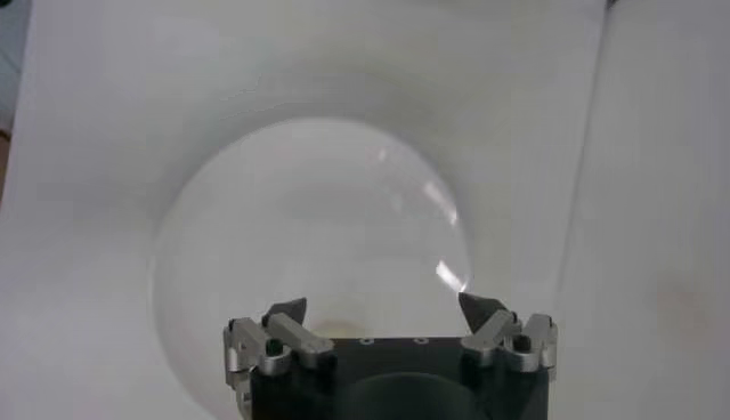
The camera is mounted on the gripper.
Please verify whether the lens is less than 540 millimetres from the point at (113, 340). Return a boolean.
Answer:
true
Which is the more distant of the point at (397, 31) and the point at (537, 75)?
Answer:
point at (537, 75)
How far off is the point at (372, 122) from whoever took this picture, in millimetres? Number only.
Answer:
393
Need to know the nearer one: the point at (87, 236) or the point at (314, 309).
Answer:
point at (87, 236)
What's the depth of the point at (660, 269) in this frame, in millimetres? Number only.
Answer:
374
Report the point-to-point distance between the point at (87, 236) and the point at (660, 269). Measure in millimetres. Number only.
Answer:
537
